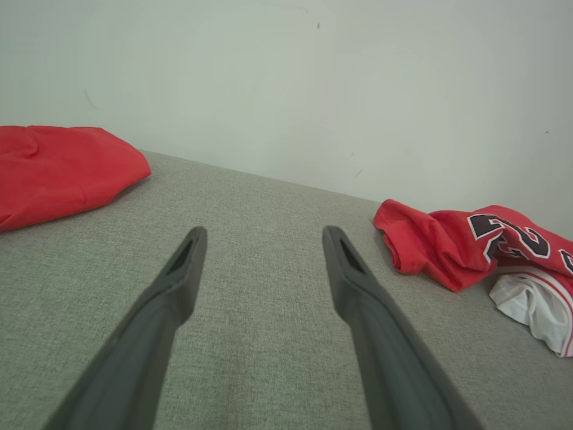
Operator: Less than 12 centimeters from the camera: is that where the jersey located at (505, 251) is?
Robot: no
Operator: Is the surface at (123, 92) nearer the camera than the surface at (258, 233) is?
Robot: no
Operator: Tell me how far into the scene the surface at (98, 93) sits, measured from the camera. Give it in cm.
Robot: 49.5
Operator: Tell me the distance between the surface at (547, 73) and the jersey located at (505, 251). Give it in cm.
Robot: 53.8
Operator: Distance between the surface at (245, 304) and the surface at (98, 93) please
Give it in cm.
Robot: 50.8
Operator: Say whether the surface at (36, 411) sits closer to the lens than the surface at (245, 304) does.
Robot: yes
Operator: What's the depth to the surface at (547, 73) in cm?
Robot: 60.0
